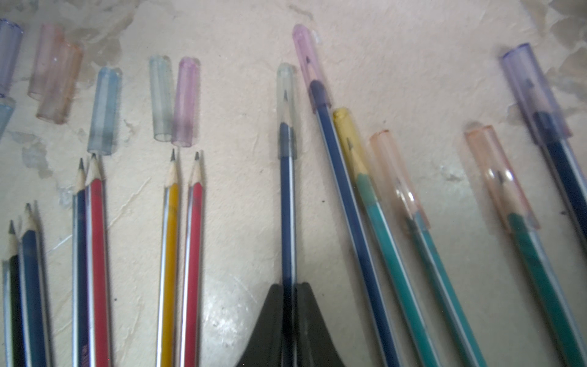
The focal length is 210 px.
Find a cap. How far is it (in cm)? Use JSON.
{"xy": [101, 139], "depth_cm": 11.5}
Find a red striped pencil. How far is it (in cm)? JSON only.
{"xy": [94, 190], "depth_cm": 11.1}
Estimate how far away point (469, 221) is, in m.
0.099
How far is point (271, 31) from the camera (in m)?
0.123
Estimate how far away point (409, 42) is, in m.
0.115
